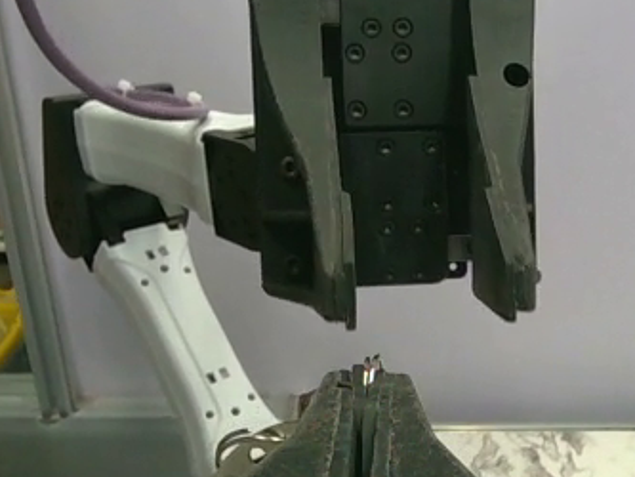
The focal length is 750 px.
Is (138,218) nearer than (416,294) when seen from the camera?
Yes

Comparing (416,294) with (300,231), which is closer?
(300,231)

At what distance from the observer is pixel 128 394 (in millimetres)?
856

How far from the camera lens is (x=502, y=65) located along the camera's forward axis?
0.218 meters

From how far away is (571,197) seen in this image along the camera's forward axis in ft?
2.435

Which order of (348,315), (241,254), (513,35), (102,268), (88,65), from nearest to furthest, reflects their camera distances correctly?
(348,315) → (513,35) → (102,268) → (88,65) → (241,254)

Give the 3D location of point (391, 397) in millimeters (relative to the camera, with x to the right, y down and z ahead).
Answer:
(12, 26, 122)

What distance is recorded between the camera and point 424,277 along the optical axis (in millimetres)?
244

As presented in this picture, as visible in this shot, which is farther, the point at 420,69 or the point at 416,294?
the point at 416,294

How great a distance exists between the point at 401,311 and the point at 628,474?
0.943 ft

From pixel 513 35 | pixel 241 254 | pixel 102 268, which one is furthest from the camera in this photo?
pixel 241 254

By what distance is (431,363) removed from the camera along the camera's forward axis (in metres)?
0.824

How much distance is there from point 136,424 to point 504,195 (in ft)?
2.340

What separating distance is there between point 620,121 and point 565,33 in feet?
0.340

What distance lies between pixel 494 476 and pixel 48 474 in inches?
17.27

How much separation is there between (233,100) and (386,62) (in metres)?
0.501

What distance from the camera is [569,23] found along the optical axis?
68.1cm

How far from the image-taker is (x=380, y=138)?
0.243 meters

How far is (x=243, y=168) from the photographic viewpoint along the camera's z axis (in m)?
0.379

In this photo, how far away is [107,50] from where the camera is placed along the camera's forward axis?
718mm

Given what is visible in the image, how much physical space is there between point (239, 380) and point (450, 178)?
1.139 ft

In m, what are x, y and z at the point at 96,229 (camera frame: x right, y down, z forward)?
(-0.159, -0.005, 0.566)

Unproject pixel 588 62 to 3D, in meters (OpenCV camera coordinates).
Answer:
(0.255, -0.167, 0.692)
